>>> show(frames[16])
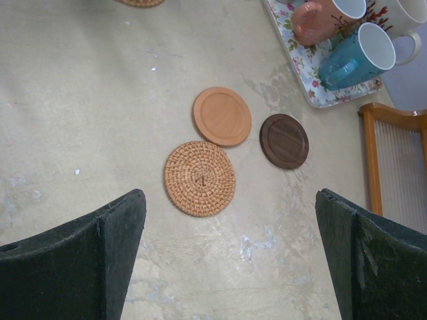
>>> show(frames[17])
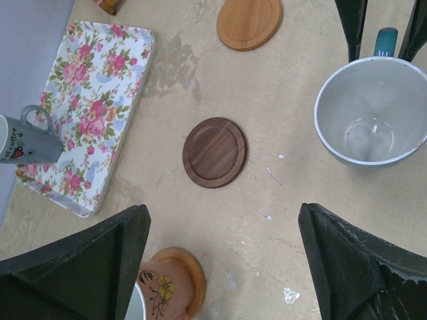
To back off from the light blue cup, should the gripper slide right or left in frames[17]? Left
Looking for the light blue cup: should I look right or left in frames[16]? Right
